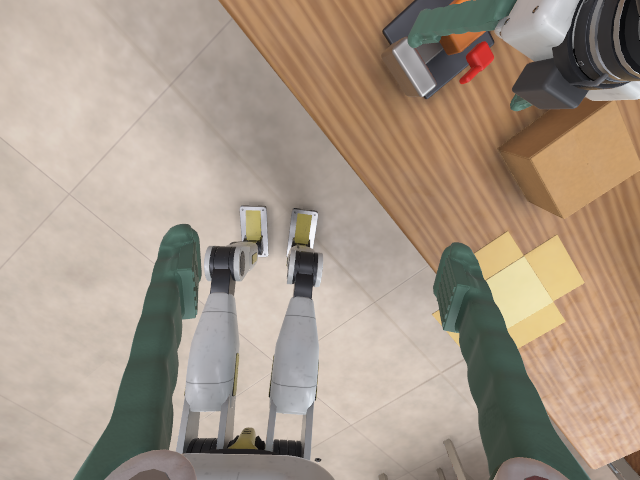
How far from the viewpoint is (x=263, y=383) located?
1719 mm

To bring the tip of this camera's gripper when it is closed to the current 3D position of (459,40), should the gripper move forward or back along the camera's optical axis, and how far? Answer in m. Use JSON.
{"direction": "forward", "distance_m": 0.209}

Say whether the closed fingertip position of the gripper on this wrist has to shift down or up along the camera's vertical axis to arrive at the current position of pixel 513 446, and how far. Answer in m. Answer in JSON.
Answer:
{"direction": "down", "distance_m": 0.039}

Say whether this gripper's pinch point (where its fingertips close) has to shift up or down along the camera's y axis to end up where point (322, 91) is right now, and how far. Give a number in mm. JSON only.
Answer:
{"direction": "up", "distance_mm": 220}

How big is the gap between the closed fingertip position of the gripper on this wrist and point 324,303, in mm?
1379

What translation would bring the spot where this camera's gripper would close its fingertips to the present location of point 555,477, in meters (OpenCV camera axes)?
(0.048, 0.038, -0.109)

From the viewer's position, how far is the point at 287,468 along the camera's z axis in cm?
54.3

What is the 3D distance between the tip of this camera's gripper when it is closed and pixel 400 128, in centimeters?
37.5

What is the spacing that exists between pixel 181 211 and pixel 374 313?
0.97m

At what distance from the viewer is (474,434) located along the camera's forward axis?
6.405 ft

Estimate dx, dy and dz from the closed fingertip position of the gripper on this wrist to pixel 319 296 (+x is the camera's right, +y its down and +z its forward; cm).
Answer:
(-0.3, 25.0, 133.2)

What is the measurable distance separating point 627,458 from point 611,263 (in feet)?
3.57

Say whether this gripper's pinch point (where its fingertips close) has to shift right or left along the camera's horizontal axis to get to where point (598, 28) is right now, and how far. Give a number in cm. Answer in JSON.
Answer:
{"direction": "right", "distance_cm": 15.0}

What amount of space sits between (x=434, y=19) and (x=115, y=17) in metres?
1.18

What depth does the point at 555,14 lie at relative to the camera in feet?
0.62

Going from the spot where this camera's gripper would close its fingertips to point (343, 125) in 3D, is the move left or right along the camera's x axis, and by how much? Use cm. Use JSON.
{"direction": "right", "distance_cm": 3.4}

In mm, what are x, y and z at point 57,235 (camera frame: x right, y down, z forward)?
(-1073, -18, 1339)

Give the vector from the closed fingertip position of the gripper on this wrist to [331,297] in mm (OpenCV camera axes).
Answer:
(52, 255, 1336)

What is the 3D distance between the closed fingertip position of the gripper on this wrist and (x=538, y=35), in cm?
19.2

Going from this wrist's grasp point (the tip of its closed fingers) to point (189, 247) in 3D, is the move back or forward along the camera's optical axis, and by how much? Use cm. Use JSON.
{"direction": "back", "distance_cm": 2.8}
